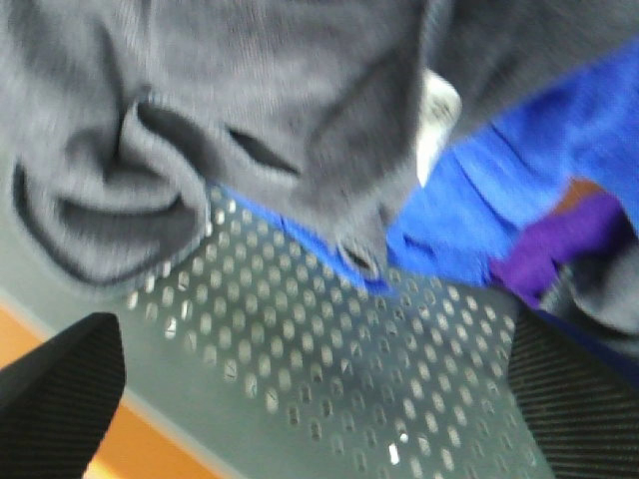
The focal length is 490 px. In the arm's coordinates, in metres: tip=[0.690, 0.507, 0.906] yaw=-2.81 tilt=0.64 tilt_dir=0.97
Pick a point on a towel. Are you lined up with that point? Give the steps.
Towel: at (251, 111)
Where the gripper would land if lowered straight down: (453, 150)
Offset right in the picture ~ -0.078 m
Offset up in the picture ~ 0.003 m
Picture right, in the arm's axes = (cos(yaw), sin(yaw)) = (cos(-2.81), sin(-2.81)) = (-0.946, -0.326)
Picture up, in the arm's axes = (-sin(yaw), cos(yaw)) = (0.326, -0.946)
Move = offset right * picture right + offset up * picture up = -0.078 * (-0.946, -0.326) + 0.003 * (0.326, -0.946) = (0.075, 0.023) m
Target = tip + move = (0.690, 0.507) + (0.075, 0.023) = (0.765, 0.530) m
Distance to move = sqrt(0.075**2 + 0.023**2) = 0.078 m
Lined up (within 0.02 m)? 0.078 >= 0.02, so no
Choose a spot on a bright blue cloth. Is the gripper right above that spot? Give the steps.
Bright blue cloth: at (499, 200)
Where the gripper would land if lowered straight down: (453, 150)
Offset right in the picture ~ 0.022 m
Offset up in the picture ~ -0.018 m
Picture right, in the arm's axes = (cos(yaw), sin(yaw)) = (cos(-2.81), sin(-2.81)) = (-0.946, -0.326)
Picture up, in the arm's axes = (-sin(yaw), cos(yaw)) = (0.326, -0.946)
Move = offset right * picture right + offset up * picture up = 0.022 * (-0.946, -0.326) + (-0.018) * (0.326, -0.946) = (-0.027, 0.010) m
Target = tip + move = (0.690, 0.507) + (-0.027, 0.010) = (0.663, 0.517) m
Distance to move = sqrt((-0.027)**2 + 0.010**2) = 0.029 m
Lined up (within 0.02 m)? 0.029 >= 0.02, so no
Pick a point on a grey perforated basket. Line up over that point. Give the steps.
Grey perforated basket: at (329, 349)
Where the gripper would land if lowered straight down: (453, 150)
Offset right in the picture ~ -0.021 m
Offset up in the picture ~ -0.087 m
Picture right, in the arm's axes = (cos(yaw), sin(yaw)) = (cos(-2.81), sin(-2.81)) = (-0.946, -0.326)
Picture up, in the arm's axes = (-sin(yaw), cos(yaw)) = (0.326, -0.946)
Move = offset right * picture right + offset up * picture up = -0.021 * (-0.946, -0.326) + (-0.087) * (0.326, -0.946) = (-0.008, 0.089) m
Target = tip + move = (0.690, 0.507) + (-0.008, 0.089) = (0.682, 0.596) m
Distance to move = sqrt((-0.008)**2 + 0.089**2) = 0.089 m
Lined up to begin with (within 0.02 m)? 0.089 >= 0.02, so no
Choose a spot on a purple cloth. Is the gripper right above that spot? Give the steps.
Purple cloth: at (559, 244)
Where the gripper would land if lowered straight down: (453, 150)
Offset right in the picture ~ 0.051 m
Offset up in the picture ~ -0.055 m
Picture right, in the arm's axes = (cos(yaw), sin(yaw)) = (cos(-2.81), sin(-2.81)) = (-0.946, -0.326)
Picture up, in the arm's axes = (-sin(yaw), cos(yaw)) = (0.326, -0.946)
Move = offset right * picture right + offset up * picture up = 0.051 * (-0.946, -0.326) + (-0.055) * (0.326, -0.946) = (-0.066, 0.035) m
Target = tip + move = (0.690, 0.507) + (-0.066, 0.035) = (0.624, 0.542) m
Distance to move = sqrt((-0.066)**2 + 0.035**2) = 0.075 m
Lined up (within 0.02 m)? 0.075 >= 0.02, so no
